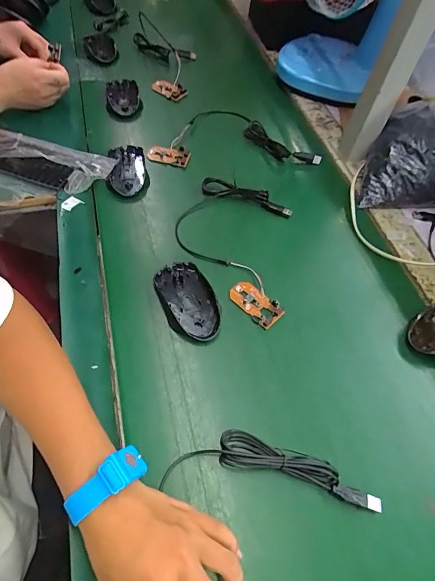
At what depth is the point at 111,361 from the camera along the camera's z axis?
406 millimetres

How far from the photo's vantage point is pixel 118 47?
0.810 m

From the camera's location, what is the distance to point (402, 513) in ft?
1.180

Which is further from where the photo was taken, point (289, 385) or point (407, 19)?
point (407, 19)

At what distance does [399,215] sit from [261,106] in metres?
0.399

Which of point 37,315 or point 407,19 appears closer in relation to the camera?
point 37,315

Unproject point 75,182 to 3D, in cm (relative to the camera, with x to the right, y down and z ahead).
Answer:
(-21.6, -16.2, 54.6)

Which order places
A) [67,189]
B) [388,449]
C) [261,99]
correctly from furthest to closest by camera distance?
[261,99], [67,189], [388,449]

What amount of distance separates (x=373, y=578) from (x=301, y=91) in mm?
756

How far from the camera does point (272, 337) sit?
454 millimetres

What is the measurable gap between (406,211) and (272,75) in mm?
408

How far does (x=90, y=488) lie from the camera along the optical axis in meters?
0.276

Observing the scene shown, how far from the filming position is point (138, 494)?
28.9 centimetres

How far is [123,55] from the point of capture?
81.0cm

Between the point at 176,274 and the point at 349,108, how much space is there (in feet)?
1.704

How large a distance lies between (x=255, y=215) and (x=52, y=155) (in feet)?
1.078

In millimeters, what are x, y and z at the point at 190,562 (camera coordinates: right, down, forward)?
(-20, 199, 263)

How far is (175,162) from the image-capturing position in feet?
2.005

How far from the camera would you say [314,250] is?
1.751 feet

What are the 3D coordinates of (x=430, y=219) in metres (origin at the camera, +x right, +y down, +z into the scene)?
(0.325, -0.108, 0.597)

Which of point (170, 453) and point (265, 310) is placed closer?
point (170, 453)

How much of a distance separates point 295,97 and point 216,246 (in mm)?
400

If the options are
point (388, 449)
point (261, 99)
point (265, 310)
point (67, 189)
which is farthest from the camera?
point (261, 99)
